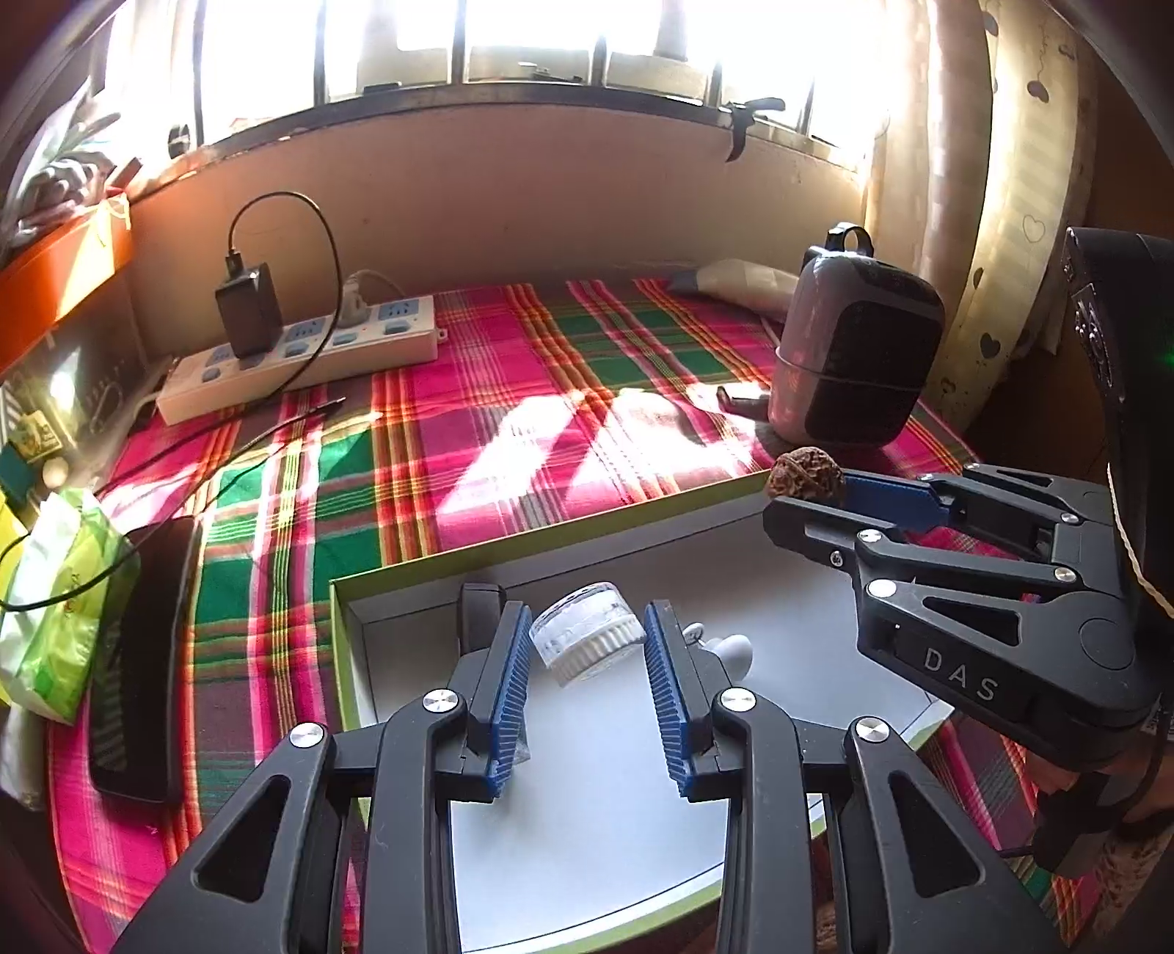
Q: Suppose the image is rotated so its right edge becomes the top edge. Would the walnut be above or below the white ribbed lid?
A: above
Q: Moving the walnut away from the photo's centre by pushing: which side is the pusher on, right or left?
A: left
